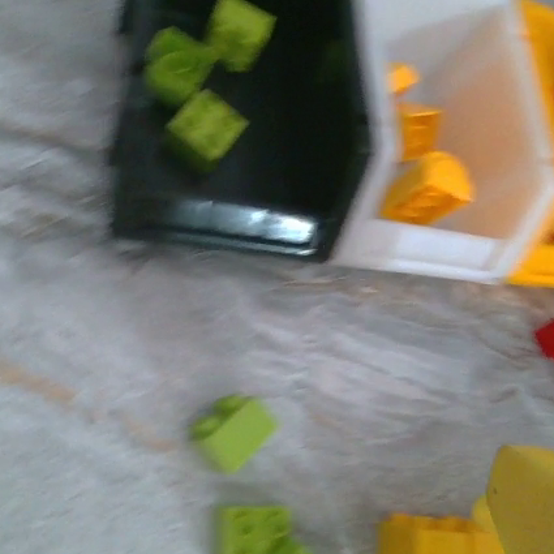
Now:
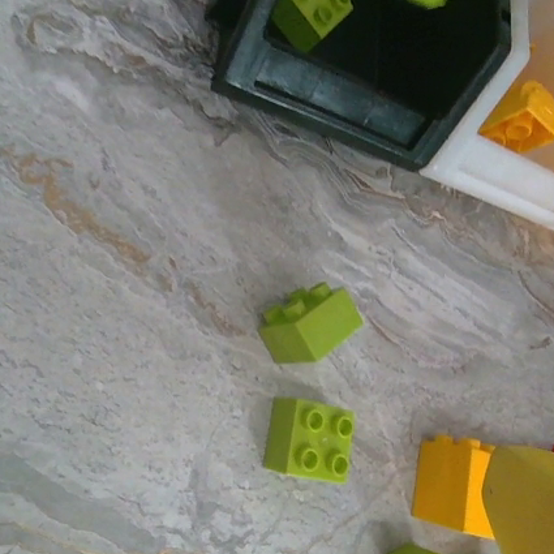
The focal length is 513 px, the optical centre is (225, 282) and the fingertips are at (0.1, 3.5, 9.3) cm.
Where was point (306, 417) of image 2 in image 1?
[237, 523]
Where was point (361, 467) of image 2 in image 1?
out of view
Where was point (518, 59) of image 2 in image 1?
[387, 153]
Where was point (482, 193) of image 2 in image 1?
[399, 268]
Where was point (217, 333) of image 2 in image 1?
[148, 451]
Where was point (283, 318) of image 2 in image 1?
[201, 433]
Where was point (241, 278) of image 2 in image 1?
[167, 395]
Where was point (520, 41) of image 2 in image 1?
[386, 137]
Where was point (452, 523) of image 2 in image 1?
out of view
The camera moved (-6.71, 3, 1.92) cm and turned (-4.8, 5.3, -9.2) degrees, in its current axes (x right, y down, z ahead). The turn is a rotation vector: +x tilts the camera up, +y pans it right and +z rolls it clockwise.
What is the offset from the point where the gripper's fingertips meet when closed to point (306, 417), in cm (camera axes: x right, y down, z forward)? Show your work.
Match in image 1: (237, 523)
Lens distortion: small
Corrected for the turn = (237, 523) rotated by (4.8, -5.3, 9.2) degrees = (156, 469)
Shift in x = 156 - 306 = -150 px
Pixels from centre = 156 - 225 = -69 px
Depth = (focal length * move right - pixels from centre * move ahead) / shift = (513 * (-6.71) - (-69) * 1.92) / (-150) = (-3442.23 - (-132.48)) / (-150) = -3309.75 / (-150) = 22.1 cm
Right of the camera = (x - centre x) * depth / focal length = (306 - 225) * 22.1 / 513 = 3.5 cm
Down from the camera = (y - centre y) * depth / focal length = (417 - 282) * 22.1 / 513 = 5.8 cm
From the fingertips = (right, down, depth) - fingertips = (3.5, 5.8, 22.1) - (0.1, 3.5, 9.3) = (3.4, 2.3, 12.8) cm
Between the fingers? no
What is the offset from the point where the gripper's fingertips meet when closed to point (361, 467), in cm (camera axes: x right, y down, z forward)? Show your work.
Match in image 1: out of view, so can't triangulate
Depth: about 25.0 cm
Right of the camera = (x - centre x) * depth / focal length = (361 - 225) * 25.0 / 513 = 6.6 cm
Down from the camera = (y - centre y) * depth / focal length = (467 - 282) * 25.0 / 513 = 9.0 cm
From the fingertips = (right, down, depth) - fingertips = (6.6, 9.0, 25.0) - (0.1, 3.5, 9.3) = (6.5, 5.5, 15.7) cm
Between the fingers? no
